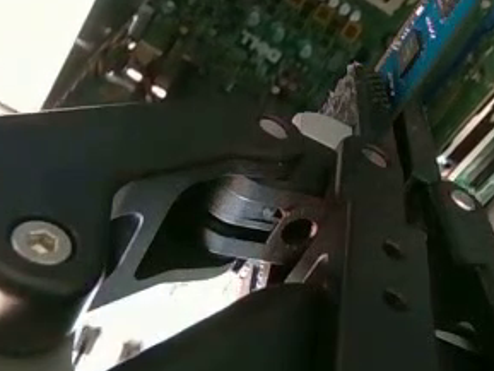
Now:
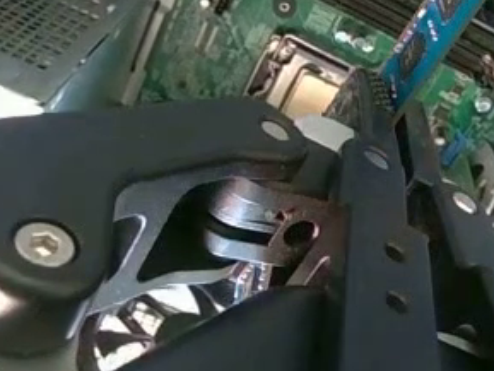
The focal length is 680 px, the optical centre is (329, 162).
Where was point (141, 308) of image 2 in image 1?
hidden
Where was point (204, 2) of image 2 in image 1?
out of view
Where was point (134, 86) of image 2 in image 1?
out of view
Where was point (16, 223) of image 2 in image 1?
on the gripper
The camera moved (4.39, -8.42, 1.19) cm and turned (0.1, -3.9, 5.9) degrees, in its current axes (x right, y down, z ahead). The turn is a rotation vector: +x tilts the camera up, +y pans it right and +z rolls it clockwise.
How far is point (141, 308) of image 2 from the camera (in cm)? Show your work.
Same point in image 1: hidden, so can't triangulate
Depth by eye ~ 32.9 cm
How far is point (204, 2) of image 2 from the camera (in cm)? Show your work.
Same point in image 1: out of view, so can't triangulate
Depth by eye ~ 32.4 cm
